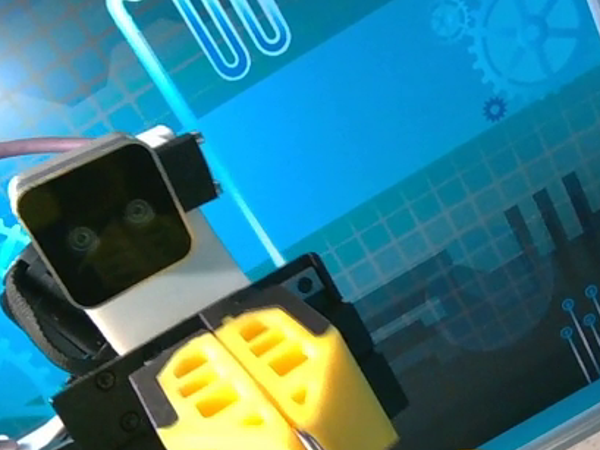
I'm trying to tell which is farther from the camera, point column 332, row 292 or point column 489, row 414.
A) point column 332, row 292
B) point column 489, row 414
Answer: B
Along the viewing direction, how far away is point column 363, row 79?
A) 69 centimeters
B) 125 centimeters
Answer: A
How much is the distance from point column 363, row 79 to point column 489, row 414?
A) 25 centimeters
B) 51 centimeters
Answer: B
Camera distance of point column 440, row 222?
A) 435 centimeters
B) 74 centimeters
C) 133 centimeters
D) 241 centimeters
Answer: B
Under 170 centimeters from the camera, point column 527, row 137?
A) No
B) Yes
Answer: B
